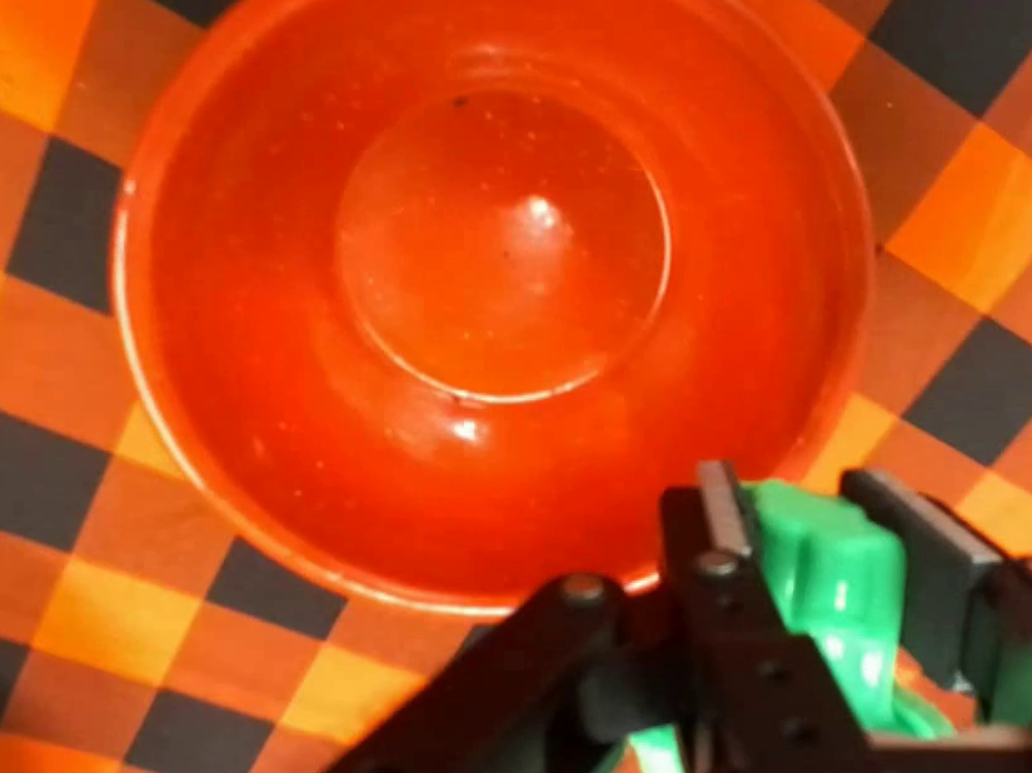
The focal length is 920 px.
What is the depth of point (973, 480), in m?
0.300
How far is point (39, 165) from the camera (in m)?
0.223
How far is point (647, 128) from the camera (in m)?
0.230
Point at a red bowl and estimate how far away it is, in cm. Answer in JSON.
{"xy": [493, 253], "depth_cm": 24.5}
